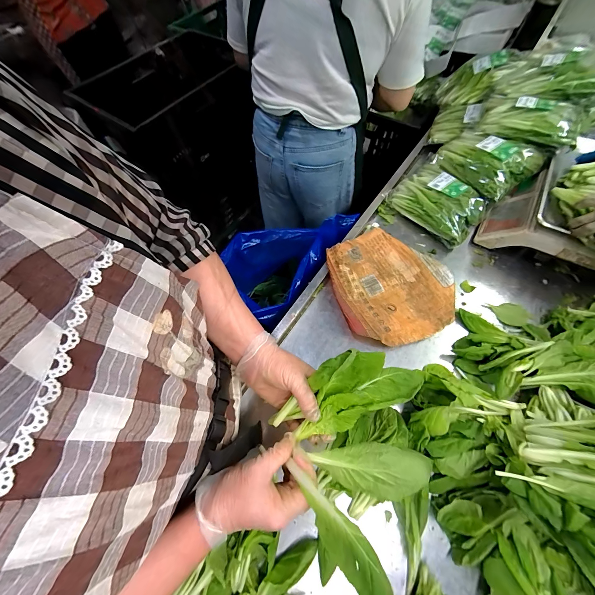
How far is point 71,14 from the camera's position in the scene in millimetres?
1187

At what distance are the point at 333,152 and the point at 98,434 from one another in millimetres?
773

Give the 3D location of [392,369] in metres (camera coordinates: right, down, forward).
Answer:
(0.136, 0.104, 0.370)

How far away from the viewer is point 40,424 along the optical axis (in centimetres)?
14.5

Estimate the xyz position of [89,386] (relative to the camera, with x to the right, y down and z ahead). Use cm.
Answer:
(-13.5, 5.8, 16.9)

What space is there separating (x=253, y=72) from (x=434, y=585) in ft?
3.390

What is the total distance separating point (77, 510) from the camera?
15.6 cm

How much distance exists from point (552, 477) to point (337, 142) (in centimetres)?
77.2

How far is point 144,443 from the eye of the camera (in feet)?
0.679

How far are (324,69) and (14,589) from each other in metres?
0.803

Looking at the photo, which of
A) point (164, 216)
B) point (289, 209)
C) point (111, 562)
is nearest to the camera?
point (111, 562)

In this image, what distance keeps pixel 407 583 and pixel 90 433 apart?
47.6 centimetres

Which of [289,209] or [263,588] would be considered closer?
[263,588]

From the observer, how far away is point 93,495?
0.164 metres

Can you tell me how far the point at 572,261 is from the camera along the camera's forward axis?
523mm

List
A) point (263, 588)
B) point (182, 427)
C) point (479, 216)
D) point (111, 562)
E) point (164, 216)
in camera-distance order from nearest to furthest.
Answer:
1. point (111, 562)
2. point (182, 427)
3. point (164, 216)
4. point (263, 588)
5. point (479, 216)

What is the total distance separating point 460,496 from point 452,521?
0.117 ft

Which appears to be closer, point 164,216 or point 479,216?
point 164,216

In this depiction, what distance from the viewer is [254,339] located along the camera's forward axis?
13.88 inches

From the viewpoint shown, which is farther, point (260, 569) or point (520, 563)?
point (260, 569)

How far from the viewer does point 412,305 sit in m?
0.554

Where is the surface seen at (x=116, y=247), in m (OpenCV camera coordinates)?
(-0.129, -0.036, 0.184)

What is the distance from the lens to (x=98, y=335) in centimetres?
17.5
